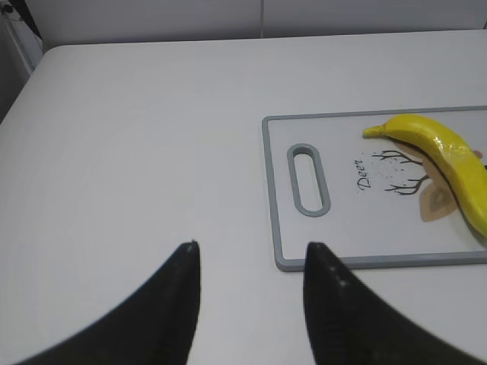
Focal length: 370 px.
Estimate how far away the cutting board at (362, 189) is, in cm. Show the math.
Actual size: about 20.2 cm
Opposite edges: (268, 194), (448, 186)
Apparent size = sqrt((448 - 268)^2 + (194 - 186)^2) = 180 px
Distance = focal length * actual size / apparent size = 370 * 20.2 / 180 = 41.5 cm
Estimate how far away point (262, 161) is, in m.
0.466
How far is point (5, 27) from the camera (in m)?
0.617
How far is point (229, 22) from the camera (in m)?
0.660
